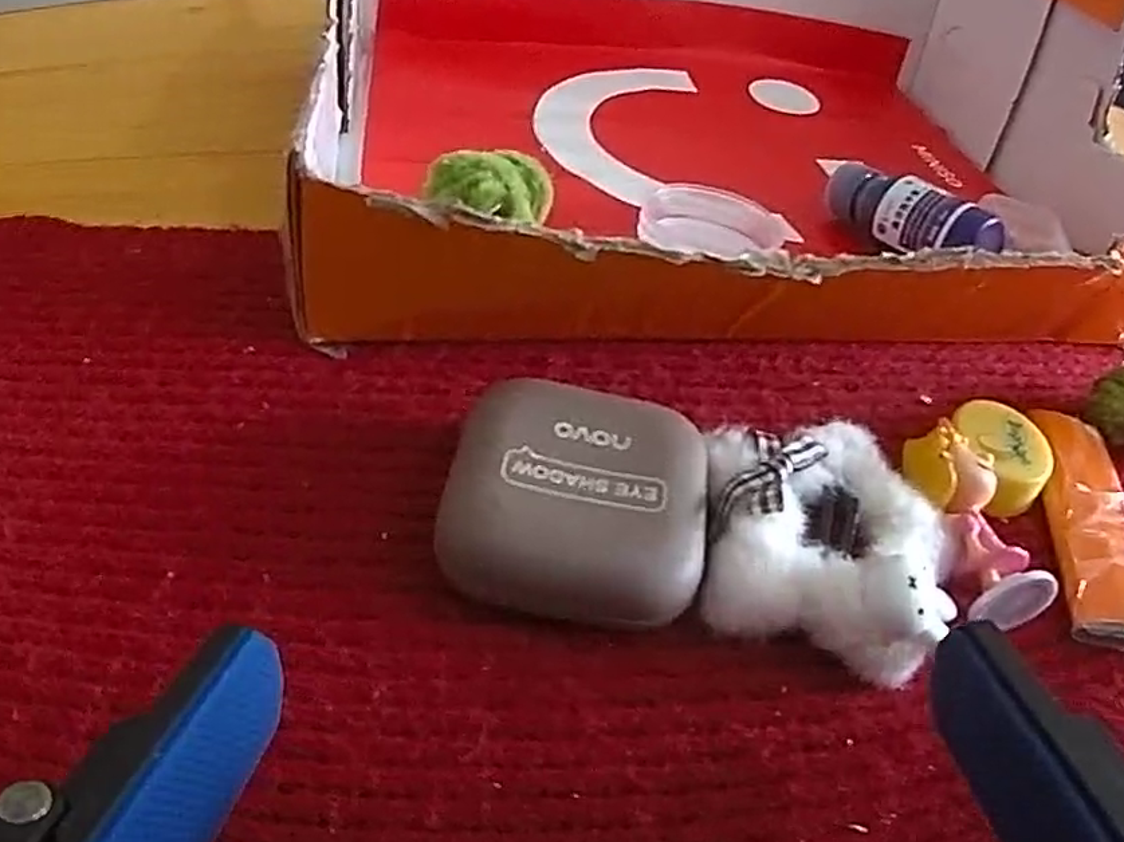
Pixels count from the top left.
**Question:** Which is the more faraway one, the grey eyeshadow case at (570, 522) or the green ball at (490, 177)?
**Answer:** The green ball

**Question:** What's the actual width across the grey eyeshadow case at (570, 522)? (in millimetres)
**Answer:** Around 50 millimetres

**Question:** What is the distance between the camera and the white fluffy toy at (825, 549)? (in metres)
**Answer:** Around 0.152 metres

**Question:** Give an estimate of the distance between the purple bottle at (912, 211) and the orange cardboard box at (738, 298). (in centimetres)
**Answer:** Around 8.6 centimetres

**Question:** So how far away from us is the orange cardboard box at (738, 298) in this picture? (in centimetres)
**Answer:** Around 19.3 centimetres

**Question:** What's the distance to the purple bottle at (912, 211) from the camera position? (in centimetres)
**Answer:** Around 23.8 centimetres

